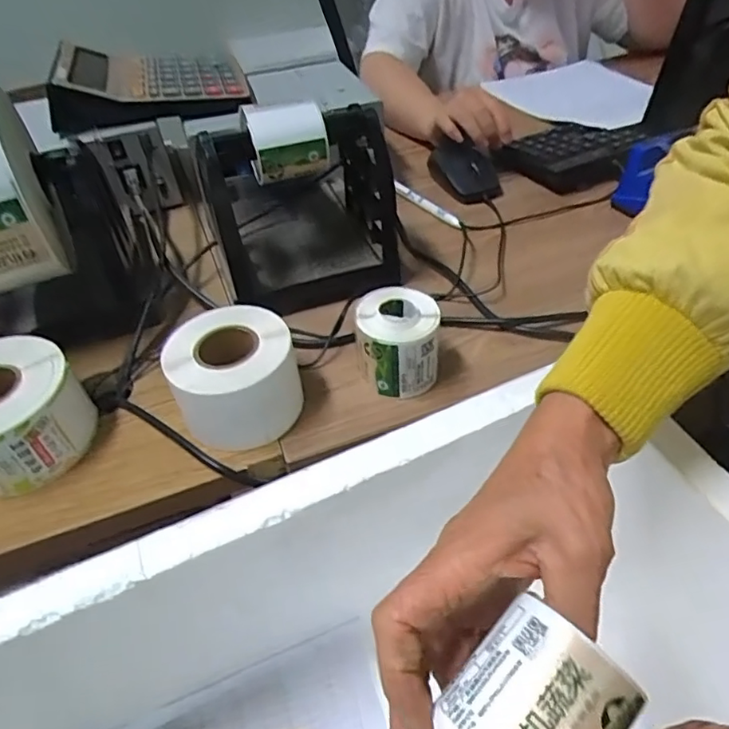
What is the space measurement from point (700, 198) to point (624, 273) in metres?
0.054

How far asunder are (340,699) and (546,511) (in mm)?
398

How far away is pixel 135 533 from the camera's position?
38.7 cm

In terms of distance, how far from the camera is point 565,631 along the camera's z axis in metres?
0.205

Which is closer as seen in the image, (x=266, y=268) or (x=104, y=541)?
(x=104, y=541)

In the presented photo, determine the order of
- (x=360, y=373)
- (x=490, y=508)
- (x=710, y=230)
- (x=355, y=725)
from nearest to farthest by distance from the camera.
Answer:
(x=490, y=508) < (x=710, y=230) < (x=360, y=373) < (x=355, y=725)

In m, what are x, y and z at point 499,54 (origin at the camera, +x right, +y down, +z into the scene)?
(0.196, -0.449, 0.835)

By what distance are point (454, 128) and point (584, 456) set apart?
47.5 centimetres

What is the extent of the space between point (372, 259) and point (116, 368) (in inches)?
9.34

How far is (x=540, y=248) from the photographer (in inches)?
22.04

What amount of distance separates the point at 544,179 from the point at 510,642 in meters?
0.537

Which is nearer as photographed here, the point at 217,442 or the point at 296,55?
the point at 217,442

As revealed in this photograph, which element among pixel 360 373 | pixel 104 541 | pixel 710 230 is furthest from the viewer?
pixel 360 373

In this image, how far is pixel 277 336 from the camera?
40.5 cm

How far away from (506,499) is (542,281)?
334mm

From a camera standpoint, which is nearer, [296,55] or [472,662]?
[472,662]

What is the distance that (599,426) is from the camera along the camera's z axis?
0.265m

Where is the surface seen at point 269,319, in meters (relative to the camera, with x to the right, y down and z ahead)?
(-0.069, -0.033, 0.423)

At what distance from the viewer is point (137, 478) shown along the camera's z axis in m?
0.397

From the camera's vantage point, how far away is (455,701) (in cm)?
20.8

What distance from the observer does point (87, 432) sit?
0.411 m

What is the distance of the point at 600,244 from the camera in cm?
56.9

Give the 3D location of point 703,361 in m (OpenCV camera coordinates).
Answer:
(0.161, -0.001, 0.274)
